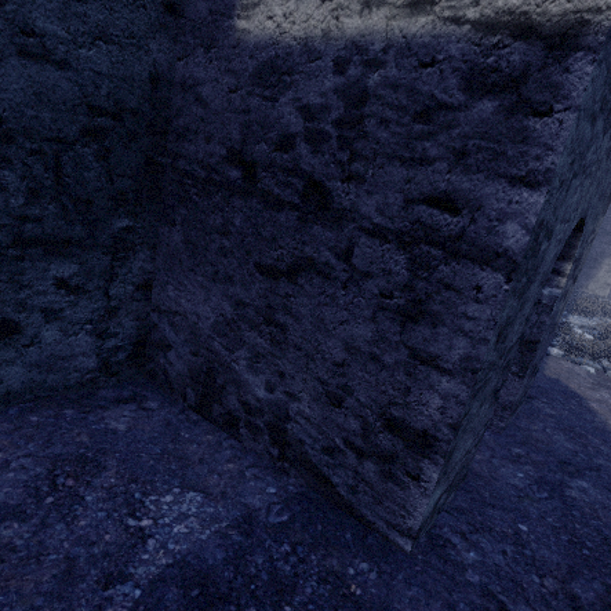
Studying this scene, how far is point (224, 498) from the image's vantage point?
96.7 inches

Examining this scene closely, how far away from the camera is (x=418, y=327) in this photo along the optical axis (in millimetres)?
2263

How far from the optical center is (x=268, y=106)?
8.86 ft

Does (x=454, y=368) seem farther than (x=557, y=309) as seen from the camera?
No

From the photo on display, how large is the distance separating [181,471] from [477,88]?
2.53 meters

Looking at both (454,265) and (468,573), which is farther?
(468,573)

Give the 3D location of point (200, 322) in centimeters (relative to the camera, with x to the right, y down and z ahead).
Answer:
(-77, 13, 319)

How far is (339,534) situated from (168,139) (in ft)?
9.37

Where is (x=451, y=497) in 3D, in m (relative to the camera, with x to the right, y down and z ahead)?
(0.99, 1.32, 2.97)

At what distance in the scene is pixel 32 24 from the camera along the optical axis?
240 cm

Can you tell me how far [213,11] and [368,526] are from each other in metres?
3.28

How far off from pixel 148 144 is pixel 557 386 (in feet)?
19.6

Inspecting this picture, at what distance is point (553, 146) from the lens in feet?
6.24

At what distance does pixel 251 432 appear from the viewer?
9.79 feet

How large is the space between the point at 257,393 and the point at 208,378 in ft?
1.55

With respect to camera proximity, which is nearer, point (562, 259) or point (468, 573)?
point (468, 573)

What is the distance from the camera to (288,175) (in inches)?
104

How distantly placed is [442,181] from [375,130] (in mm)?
448

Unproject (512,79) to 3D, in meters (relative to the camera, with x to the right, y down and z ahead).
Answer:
(0.85, -0.93, 1.97)

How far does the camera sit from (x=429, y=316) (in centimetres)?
223

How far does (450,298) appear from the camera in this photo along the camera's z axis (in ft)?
7.10

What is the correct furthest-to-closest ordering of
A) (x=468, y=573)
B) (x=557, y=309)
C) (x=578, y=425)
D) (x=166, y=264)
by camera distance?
(x=578, y=425) > (x=557, y=309) > (x=166, y=264) > (x=468, y=573)

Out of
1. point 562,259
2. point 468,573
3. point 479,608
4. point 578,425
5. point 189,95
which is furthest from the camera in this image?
point 578,425
